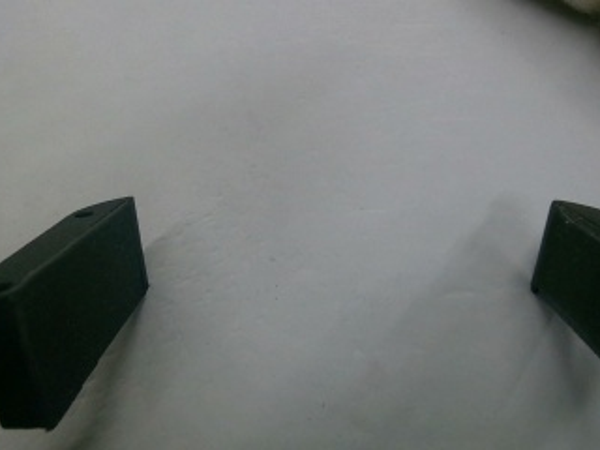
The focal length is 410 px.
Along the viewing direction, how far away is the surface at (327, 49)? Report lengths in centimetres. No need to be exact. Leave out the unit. 13
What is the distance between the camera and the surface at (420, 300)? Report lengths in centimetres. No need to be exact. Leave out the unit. 9
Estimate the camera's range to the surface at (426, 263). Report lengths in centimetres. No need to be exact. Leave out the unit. 10
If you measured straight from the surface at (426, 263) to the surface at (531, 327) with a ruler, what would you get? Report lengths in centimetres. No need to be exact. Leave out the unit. 3
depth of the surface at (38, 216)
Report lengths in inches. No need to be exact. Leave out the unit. 4
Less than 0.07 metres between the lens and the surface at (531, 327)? no
